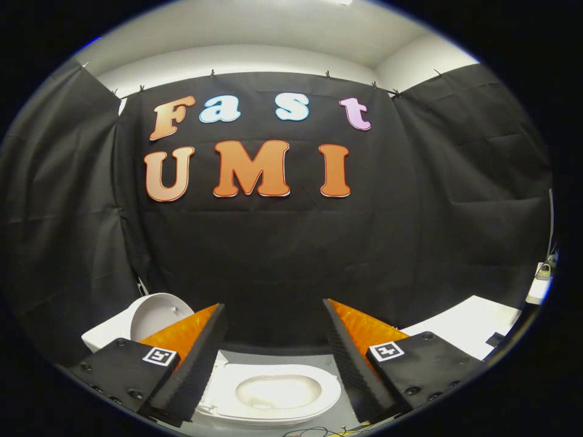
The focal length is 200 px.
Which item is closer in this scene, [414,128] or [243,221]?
[243,221]

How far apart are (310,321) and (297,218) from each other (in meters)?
0.710

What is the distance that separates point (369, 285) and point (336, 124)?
113.8cm

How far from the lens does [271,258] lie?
0.999 meters

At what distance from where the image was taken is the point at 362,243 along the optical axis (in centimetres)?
105.3

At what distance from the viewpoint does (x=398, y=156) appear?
45.00 inches

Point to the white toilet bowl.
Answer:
(274, 394)

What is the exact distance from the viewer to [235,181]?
3.266 ft

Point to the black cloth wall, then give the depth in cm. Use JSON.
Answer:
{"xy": [274, 255], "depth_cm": 100.0}

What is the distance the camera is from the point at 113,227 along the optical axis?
804 millimetres

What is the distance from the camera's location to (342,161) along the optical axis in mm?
1083

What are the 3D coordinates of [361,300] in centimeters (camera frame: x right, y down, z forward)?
(42.7, 55.4, 104.4)

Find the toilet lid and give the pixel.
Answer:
[160, 314]

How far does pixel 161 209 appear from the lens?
3.135 feet

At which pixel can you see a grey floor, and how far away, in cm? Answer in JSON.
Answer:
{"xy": [274, 357], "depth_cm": 107.3}

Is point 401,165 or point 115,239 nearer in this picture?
point 115,239

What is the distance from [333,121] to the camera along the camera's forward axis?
43.70 inches

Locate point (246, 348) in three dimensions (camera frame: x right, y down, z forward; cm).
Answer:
(-28.7, 102.0, 105.4)

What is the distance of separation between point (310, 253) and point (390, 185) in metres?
0.688

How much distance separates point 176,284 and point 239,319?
0.458m
